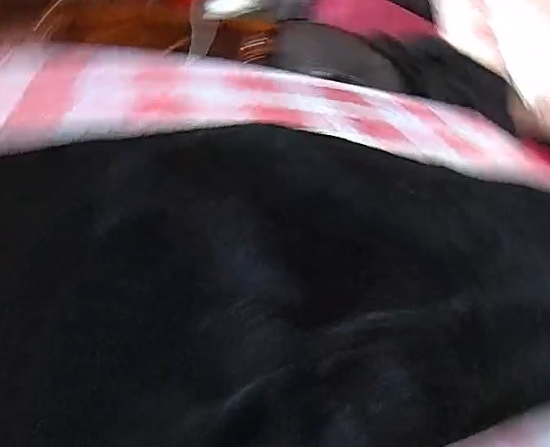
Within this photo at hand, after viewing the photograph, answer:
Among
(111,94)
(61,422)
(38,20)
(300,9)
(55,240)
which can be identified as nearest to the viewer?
(61,422)

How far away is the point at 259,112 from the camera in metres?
0.496

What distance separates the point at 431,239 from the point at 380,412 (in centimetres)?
14.7

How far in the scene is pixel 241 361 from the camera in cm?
21.1

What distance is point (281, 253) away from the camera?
27.6 centimetres

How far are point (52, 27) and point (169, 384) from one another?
1121 millimetres

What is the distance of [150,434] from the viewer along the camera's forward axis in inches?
6.88

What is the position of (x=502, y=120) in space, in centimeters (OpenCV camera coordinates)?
(40.6, -20.9, 86.6)

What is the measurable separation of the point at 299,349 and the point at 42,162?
22.5 centimetres

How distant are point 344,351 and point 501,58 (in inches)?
36.90

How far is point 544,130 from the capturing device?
100.0 cm

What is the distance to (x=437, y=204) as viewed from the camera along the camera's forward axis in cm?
34.5

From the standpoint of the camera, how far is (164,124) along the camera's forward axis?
1.415 feet

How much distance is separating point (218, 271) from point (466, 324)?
13.4 cm

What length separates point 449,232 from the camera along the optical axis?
32.0 cm

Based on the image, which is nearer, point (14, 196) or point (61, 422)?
point (61, 422)

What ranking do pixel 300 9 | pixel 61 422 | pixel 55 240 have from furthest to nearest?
1. pixel 300 9
2. pixel 55 240
3. pixel 61 422

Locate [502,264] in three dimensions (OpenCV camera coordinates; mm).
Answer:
(147, 23, 305)

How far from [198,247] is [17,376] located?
0.118 metres

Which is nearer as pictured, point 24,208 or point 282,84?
point 24,208

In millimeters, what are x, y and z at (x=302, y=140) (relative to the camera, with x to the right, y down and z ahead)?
(18, -62, 375)

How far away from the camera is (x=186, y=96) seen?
50.5 centimetres

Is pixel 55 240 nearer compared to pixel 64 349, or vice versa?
pixel 64 349
